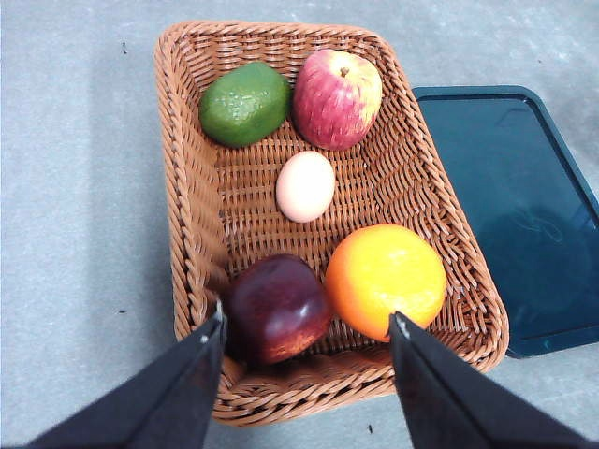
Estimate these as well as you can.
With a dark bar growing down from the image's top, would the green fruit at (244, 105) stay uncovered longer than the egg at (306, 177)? no
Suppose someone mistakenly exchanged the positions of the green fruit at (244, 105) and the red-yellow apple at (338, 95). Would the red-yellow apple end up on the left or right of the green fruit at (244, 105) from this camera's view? left
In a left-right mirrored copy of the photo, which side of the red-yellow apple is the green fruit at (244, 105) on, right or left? right
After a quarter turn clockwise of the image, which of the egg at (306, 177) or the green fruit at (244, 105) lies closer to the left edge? the egg
